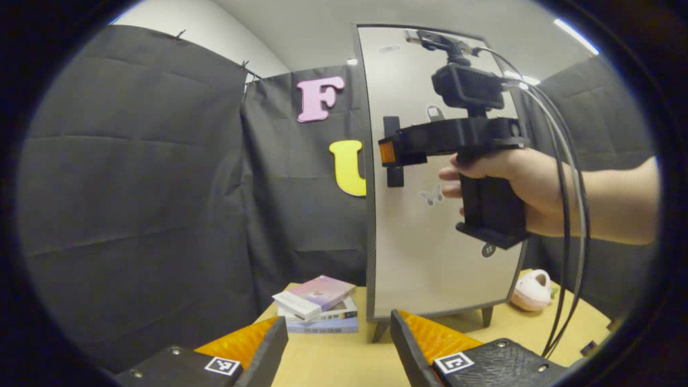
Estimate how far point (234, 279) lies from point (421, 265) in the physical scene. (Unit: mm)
870 mm.
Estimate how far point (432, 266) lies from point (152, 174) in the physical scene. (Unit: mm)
923 mm.
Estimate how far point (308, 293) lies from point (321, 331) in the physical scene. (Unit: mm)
149 mm.
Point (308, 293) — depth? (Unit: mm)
605 mm.
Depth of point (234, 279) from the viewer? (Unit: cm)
85.8 cm.
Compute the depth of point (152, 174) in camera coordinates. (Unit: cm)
55.6 cm.
